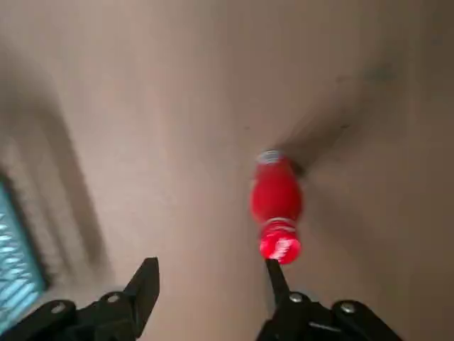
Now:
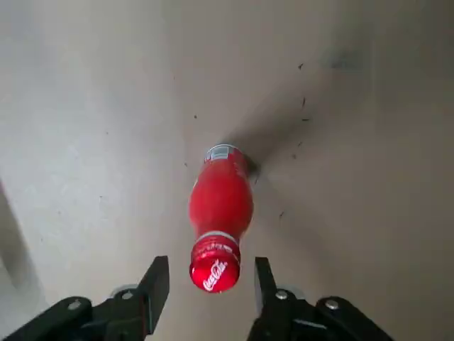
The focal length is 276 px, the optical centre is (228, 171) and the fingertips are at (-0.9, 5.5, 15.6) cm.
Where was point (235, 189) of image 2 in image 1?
[288, 185]
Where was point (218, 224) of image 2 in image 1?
[278, 213]
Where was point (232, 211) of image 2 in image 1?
[289, 204]
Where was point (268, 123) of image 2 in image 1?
[312, 132]
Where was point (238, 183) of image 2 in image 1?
[290, 180]
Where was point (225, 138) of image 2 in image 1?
[274, 145]
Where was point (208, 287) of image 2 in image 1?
[276, 258]
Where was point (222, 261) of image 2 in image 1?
[285, 239]
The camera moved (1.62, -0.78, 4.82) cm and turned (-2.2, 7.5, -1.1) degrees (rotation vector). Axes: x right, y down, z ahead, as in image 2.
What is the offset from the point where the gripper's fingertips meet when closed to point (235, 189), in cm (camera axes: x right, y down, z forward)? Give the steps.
Match in image 1: (288, 185)
Lens distortion: small
Corrected for the turn = (288, 185) rotated by (2.2, -7.5, 1.1) degrees = (251, 175)
Disparity in x = 251 − 235 = 16 px
Pixels from centre = 251 − 228 = 23 px
Depth = (focal length × move right − pixels from centre × move ahead) ÷ disparity = (276 × 1.62 − 23 × 4.82) ÷ 16 = (447.12 − 110.86) ÷ 16 = 336.26 ÷ 16 = 21.0 cm
Right of the camera = (x − centre x) × depth ÷ focal length = (235 − 228) × 21.0 ÷ 276 = 0.5 cm
Down from the camera = (y − centre y) × depth ÷ focal length = (189 − 171) × 21.0 ÷ 276 = 1.4 cm
From the fingertips = (right, down, depth) − fingertips = (0.5, 1.4, 21.0) − (-0.9, 5.5, 15.6) = (1.4, -4.1, 5.4) cm
Between the fingers? no
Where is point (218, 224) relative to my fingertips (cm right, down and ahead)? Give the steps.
Match in image 1: (278, 213)
Lens distortion: small
Corrected for the turn = (278, 213) rotated by (2.2, -7.5, 1.1) degrees = (240, 202)
Disparity in x = 240 − 218 = 22 px
Pixels from centre = 240 − 228 = 12 px
Depth = (focal length × move right − pixels from centre × move ahead) ÷ disparity = (276 × 1.62 − 12 × 4.82) ÷ 22 = (447.12 − 57.84) ÷ 22 = 389.28 ÷ 22 = 17.7 cm
Right of the camera = (x − centre x) × depth ÷ focal length = (218 − 228) × 17.7 ÷ 276 = -0.6 cm
Down from the camera = (y − centre y) × depth ÷ focal length = (224 − 171) × 17.7 ÷ 276 = 3.4 cm
From the fingertips = (right, down, depth) − fingertips = (-0.6, 3.4, 17.7) − (-0.9, 5.5, 15.6) = (0.3, -2.1, 2.1) cm
Between the fingers? no
